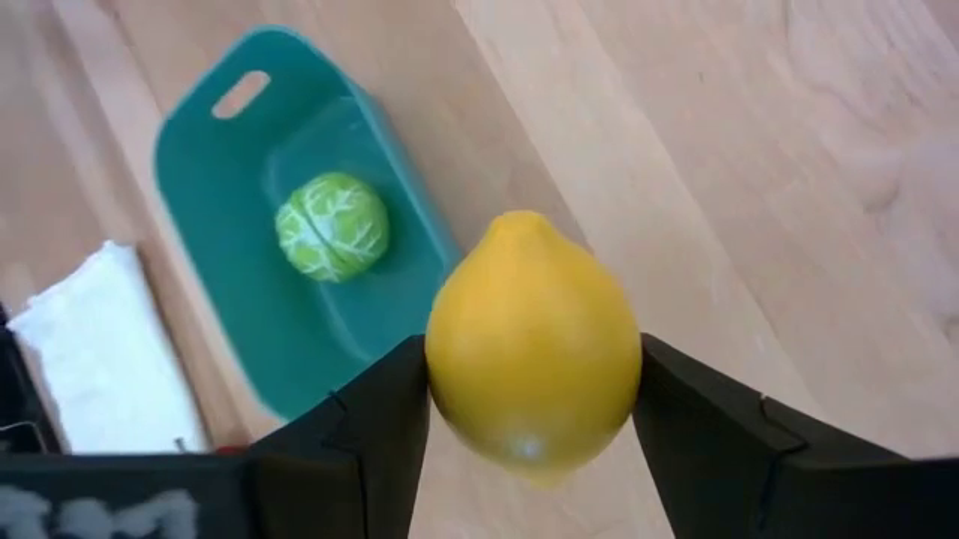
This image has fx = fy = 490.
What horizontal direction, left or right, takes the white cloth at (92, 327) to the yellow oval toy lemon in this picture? right
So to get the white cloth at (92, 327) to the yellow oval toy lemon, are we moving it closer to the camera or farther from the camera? closer
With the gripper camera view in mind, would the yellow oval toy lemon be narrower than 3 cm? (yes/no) no
